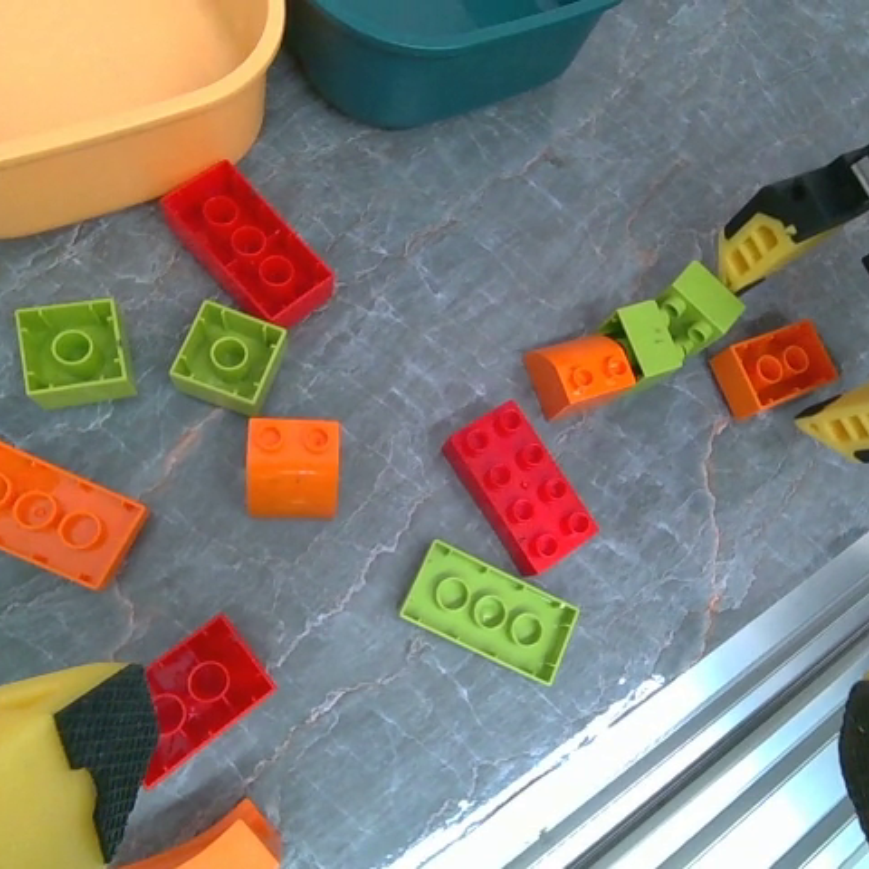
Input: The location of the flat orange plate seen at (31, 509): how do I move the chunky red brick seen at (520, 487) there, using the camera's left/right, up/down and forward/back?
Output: left 168mm, down 5mm and back 39mm
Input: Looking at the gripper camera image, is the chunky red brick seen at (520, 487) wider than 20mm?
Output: yes
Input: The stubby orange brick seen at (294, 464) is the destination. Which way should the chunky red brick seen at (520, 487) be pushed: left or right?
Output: left
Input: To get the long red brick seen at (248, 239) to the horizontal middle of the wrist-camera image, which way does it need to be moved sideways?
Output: right
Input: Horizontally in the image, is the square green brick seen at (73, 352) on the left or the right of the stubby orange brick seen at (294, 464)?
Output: left
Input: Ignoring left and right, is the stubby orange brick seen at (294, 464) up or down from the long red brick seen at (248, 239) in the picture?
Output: down
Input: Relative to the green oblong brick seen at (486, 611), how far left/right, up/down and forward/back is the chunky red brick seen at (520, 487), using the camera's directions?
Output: right 13mm, up 47mm and forward 5mm
